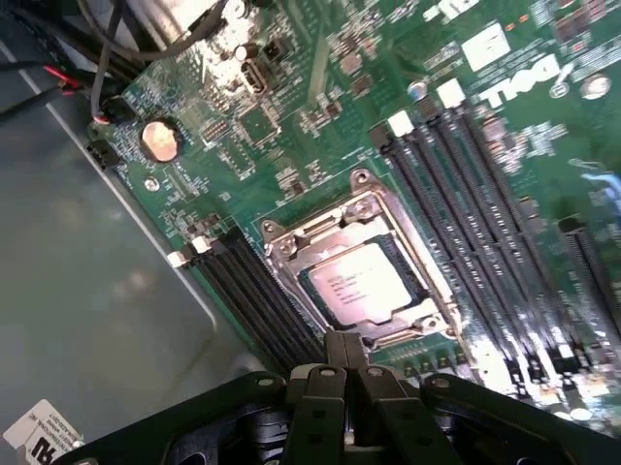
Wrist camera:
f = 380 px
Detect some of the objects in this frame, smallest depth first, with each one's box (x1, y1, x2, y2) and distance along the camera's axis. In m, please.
- green motherboard: [91, 0, 621, 432]; 0.150 m
- black RAM slot: [455, 110, 575, 338]; 0.158 m
- black RAM slot: [558, 217, 621, 338]; 0.161 m
- black RAM slot: [403, 130, 536, 356]; 0.161 m
- black RAM slot: [380, 140, 515, 359]; 0.162 m
- black RAM slot: [430, 118, 555, 348]; 0.175 m
- silver CPU processor: [261, 169, 460, 349]; 0.186 m
- black RAM slot: [196, 229, 323, 373]; 0.217 m

